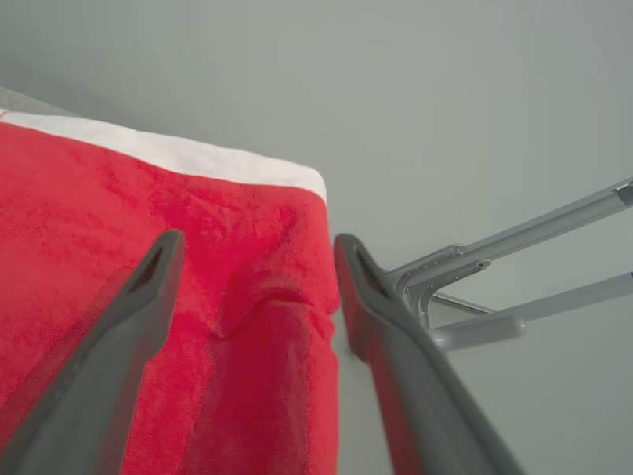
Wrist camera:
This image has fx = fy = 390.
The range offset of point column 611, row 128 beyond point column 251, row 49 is 12.3 cm.
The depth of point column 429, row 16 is 40.4 cm.
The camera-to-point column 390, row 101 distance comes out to 49.8 cm.
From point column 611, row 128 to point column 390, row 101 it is 29.1 cm.
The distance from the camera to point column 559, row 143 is 56.2 cm.
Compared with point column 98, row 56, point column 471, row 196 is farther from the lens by 29.7 cm.
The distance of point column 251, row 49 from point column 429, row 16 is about 19.0 cm.
